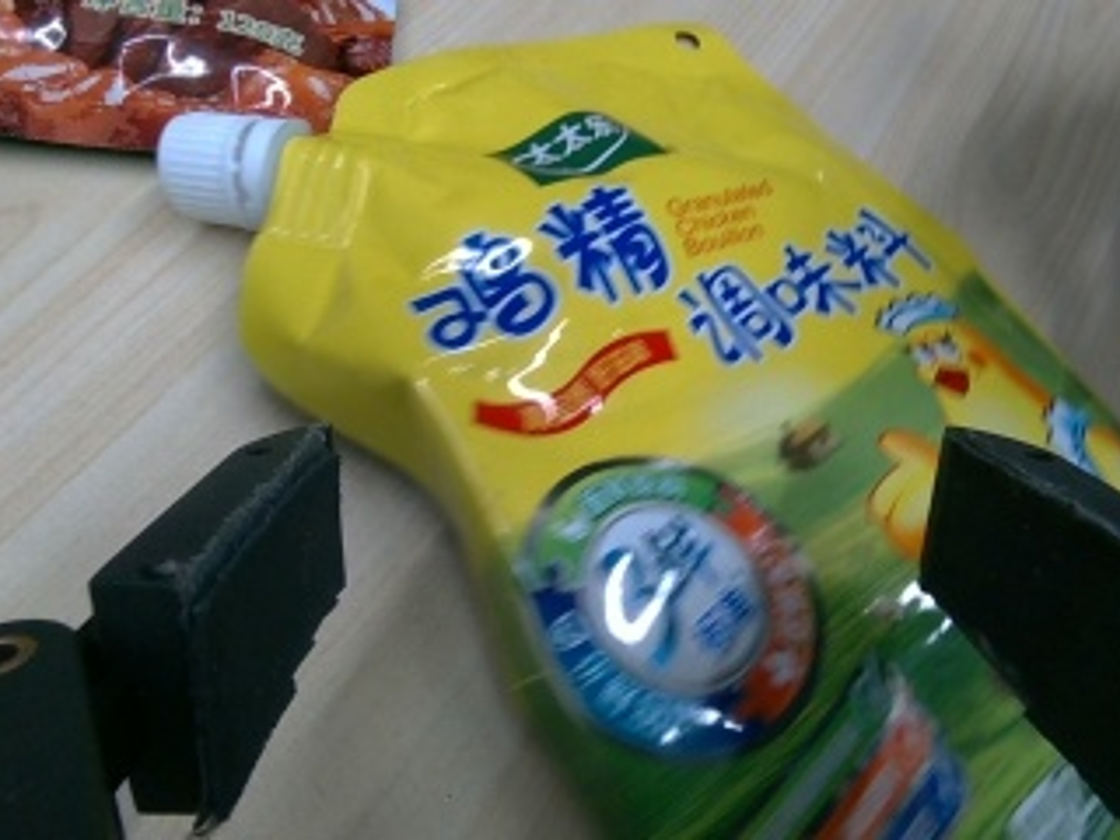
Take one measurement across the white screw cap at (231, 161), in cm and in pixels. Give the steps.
Physical size ≈ 2.0 cm
Opposite edges: (226, 224), (236, 112)
Size in the image = √((236 − 226)² + (224 − 112)²) = 112 px
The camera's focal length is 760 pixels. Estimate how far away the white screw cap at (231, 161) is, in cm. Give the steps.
Distance = focal length × physical size / size in the image = 760 × 2.0 / 112 = 13.6 cm
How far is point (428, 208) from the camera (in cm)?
12.7
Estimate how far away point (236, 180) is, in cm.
13.7
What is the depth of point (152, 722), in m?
0.063
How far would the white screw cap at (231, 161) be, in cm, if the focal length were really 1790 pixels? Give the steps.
Distance = focal length × physical size / size in the image = 1790 × 2.0 / 112 = 32.0 cm
